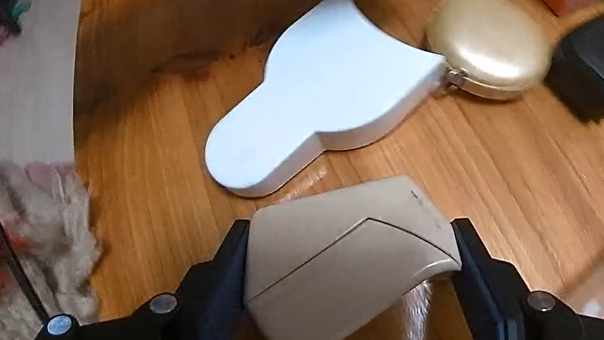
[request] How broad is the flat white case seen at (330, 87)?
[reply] 0.047m
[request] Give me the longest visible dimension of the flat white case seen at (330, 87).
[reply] 0.077m
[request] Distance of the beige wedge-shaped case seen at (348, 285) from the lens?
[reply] 0.091m
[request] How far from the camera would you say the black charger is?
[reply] 0.129m
